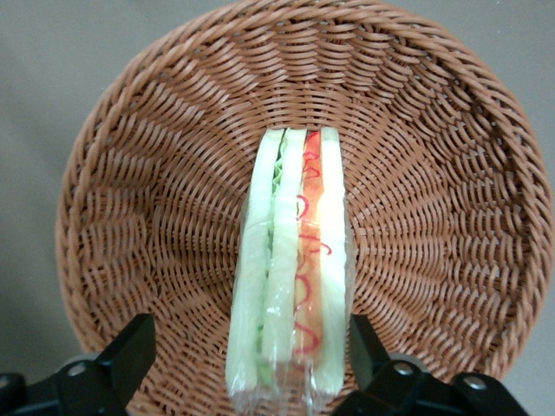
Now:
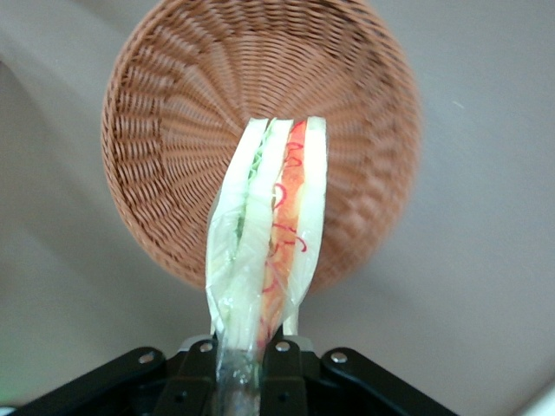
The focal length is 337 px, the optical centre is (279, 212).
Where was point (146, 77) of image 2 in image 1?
[169, 101]
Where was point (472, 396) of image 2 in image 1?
out of view
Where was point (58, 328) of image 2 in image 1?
out of view
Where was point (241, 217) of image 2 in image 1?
moved
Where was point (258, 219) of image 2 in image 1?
moved
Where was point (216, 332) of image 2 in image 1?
on the gripper
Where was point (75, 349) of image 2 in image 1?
out of view
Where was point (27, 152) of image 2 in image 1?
out of view
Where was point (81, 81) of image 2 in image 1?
[37, 52]
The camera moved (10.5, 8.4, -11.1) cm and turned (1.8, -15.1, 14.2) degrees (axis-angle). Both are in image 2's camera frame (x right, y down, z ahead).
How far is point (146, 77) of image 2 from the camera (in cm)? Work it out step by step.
Same point in image 1: (169, 101)
Lens distortion: small
Without the rotation = (169, 101) rotated by (-1.8, 15.1, -14.2) degrees = (240, 136)
Parallax in x = 240 - 146 = 94 px
Pixels from centre = 240 - 279 = -39 px
Depth = (focal length * move right - pixels from centre * move ahead) / parallax = (337 * 10.5 - (-39) * (-11.1)) / 94 = (3538.5 - 432.9) / 94 = 3105.6 / 94 = 33.0 cm
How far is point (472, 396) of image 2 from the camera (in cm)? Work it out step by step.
Same point in image 1: out of view, so can't triangulate
Estimated depth: about 34.0 cm
